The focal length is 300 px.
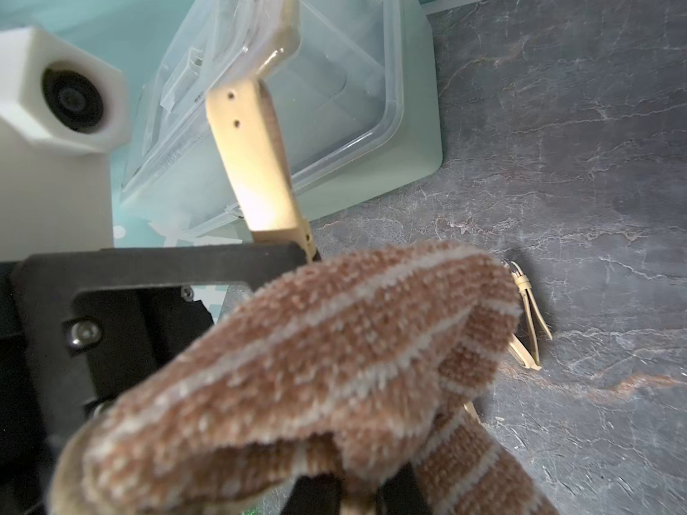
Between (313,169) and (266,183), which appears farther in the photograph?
(313,169)

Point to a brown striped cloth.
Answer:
[302, 358]

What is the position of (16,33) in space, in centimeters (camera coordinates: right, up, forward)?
(-10.3, 6.6, 9.8)

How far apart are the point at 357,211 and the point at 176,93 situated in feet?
0.782

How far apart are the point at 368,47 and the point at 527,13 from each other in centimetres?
18.7

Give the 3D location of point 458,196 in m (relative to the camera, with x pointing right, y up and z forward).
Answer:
(0.121, 0.060, 0.312)

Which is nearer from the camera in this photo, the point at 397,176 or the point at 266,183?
the point at 266,183

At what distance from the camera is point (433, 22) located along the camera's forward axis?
37.0cm

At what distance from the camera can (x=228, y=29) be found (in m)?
0.243

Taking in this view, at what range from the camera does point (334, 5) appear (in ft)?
0.710

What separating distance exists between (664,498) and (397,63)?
1.093ft

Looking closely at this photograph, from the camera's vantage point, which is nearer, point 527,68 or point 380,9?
point 380,9

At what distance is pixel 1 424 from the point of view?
8.2cm

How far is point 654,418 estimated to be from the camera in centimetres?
19.4

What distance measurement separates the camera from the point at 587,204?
0.234 m

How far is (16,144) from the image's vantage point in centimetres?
10.1

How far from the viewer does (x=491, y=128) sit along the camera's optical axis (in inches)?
11.76

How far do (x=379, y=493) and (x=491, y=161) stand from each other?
299 mm
